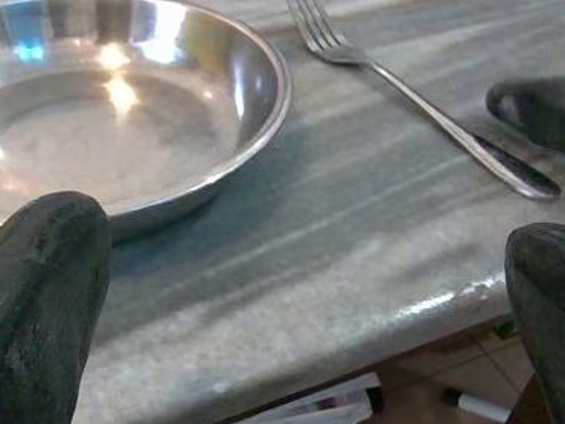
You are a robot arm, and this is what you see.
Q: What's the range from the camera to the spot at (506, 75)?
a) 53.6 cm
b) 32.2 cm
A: b)
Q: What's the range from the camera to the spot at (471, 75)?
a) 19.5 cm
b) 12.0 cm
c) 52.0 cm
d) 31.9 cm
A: d)
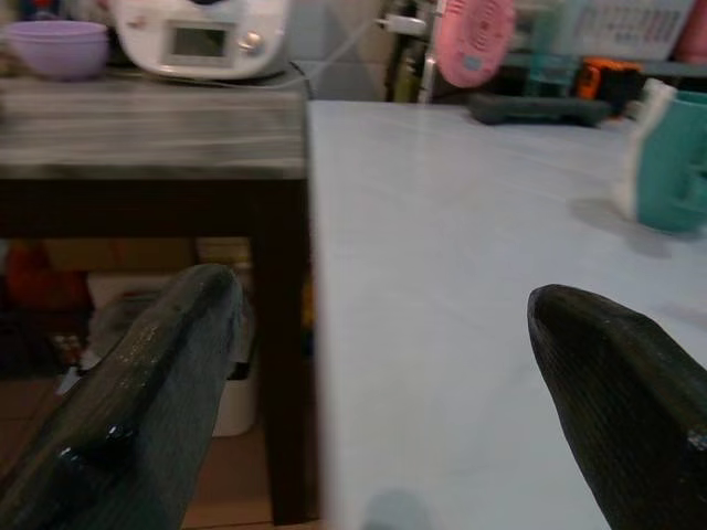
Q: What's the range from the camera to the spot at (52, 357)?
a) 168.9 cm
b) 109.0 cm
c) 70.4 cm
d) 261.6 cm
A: b)
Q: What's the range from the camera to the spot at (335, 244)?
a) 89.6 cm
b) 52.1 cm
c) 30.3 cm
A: c)
